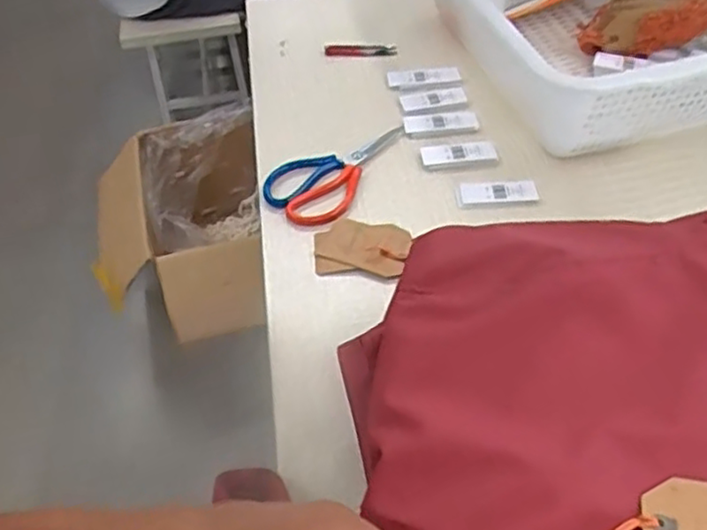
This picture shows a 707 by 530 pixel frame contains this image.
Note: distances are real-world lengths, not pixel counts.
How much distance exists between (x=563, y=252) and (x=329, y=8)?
66.8 cm

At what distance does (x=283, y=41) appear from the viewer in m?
0.980

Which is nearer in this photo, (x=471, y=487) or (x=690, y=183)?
(x=471, y=487)

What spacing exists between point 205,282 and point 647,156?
2.823 ft

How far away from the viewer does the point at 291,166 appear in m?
0.791

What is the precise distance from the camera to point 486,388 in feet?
1.364

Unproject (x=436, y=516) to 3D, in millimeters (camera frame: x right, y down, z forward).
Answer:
(46, 139, 383)

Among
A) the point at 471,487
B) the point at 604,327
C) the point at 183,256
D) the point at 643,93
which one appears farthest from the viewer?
the point at 183,256

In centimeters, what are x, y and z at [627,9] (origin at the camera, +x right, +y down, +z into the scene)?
(34.1, -31.8, 86.1)

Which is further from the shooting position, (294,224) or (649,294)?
(294,224)

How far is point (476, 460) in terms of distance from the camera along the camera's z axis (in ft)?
1.292

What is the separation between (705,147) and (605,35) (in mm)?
193

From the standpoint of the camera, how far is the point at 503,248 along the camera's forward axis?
1.564ft

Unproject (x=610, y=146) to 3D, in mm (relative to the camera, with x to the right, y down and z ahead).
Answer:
(293, -136, 791)

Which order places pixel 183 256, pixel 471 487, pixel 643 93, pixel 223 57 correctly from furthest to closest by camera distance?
pixel 223 57
pixel 183 256
pixel 643 93
pixel 471 487

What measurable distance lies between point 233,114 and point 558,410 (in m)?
1.292

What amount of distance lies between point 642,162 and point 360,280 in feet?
1.203

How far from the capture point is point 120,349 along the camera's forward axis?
73.10 inches

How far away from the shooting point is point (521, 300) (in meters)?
0.447

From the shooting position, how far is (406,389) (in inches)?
16.86

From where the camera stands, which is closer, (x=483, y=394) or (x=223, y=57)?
(x=483, y=394)

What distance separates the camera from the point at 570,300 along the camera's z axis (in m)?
0.446

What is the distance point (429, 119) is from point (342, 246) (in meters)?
0.232
